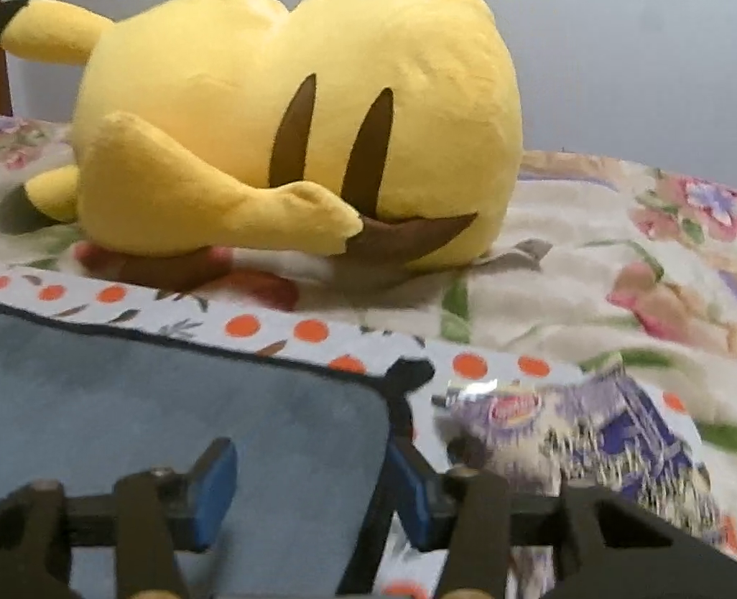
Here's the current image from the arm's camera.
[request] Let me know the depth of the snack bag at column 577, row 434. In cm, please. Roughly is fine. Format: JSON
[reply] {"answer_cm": 22}
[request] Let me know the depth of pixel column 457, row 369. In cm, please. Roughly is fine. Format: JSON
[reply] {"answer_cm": 31}
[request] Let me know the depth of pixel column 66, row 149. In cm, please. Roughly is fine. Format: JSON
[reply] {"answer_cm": 66}
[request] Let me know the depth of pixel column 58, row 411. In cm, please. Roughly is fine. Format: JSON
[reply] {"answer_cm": 23}
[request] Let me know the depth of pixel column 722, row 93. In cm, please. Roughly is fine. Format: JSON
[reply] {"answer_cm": 120}
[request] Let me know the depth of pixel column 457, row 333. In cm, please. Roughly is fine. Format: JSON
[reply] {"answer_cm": 38}
